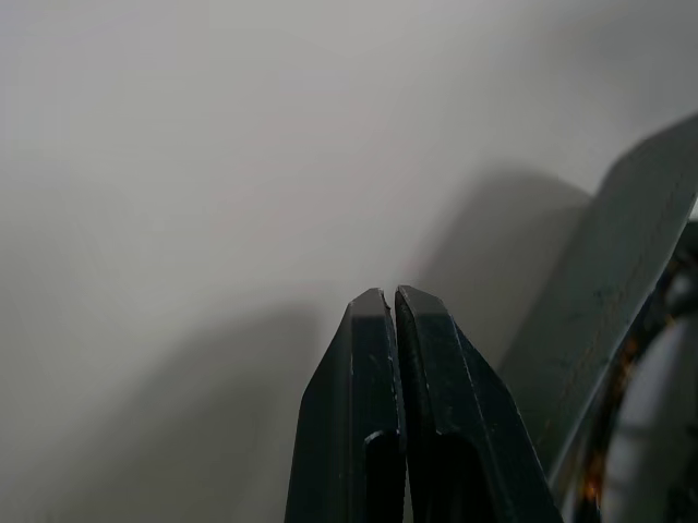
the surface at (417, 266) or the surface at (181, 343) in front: The surface at (181, 343)
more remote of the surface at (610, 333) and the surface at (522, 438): The surface at (610, 333)
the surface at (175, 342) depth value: 104 mm
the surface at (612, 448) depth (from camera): 99 mm
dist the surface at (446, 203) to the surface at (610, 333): 65 mm
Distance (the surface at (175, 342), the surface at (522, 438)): 80 mm
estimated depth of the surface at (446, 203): 139 mm
